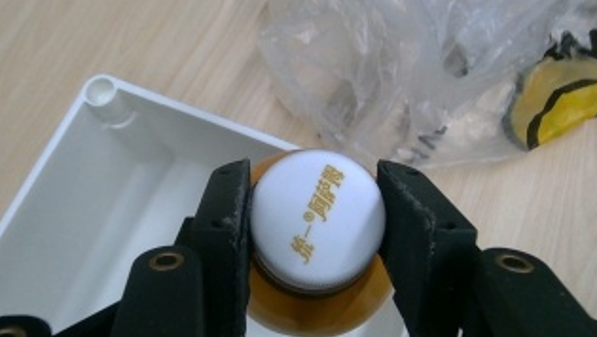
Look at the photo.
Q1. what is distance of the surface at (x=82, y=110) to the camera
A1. around 217 millimetres

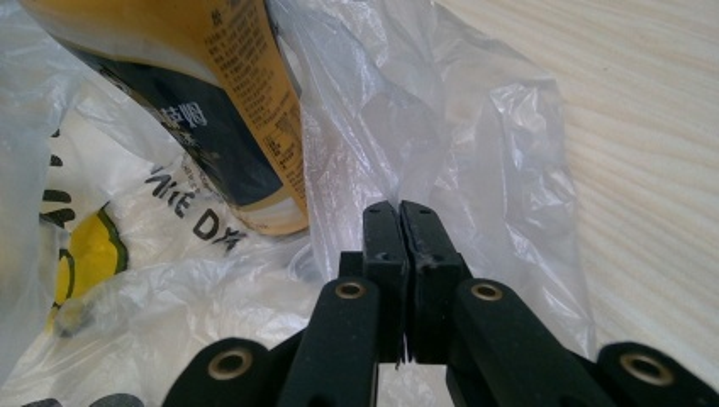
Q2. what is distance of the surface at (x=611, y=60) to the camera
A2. around 198 millimetres

